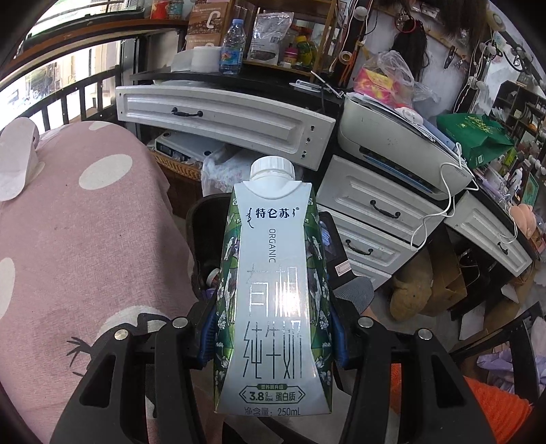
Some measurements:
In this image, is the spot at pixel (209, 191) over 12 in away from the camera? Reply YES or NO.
YES
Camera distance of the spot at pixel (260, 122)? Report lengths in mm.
467 mm
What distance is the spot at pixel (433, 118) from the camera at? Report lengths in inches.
20.6 in
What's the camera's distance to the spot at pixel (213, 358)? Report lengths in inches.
2.9 in
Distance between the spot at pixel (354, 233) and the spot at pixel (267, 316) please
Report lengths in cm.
66.2 cm
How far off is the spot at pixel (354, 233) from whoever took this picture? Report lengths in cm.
67.6 cm
